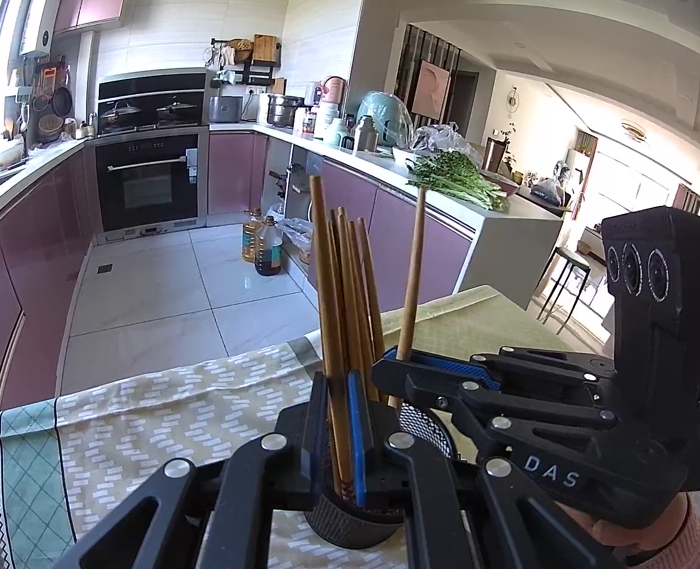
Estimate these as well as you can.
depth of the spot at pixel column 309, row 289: 1.65 meters.
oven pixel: column 150, row 183
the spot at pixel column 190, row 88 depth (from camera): 1.84 meters.
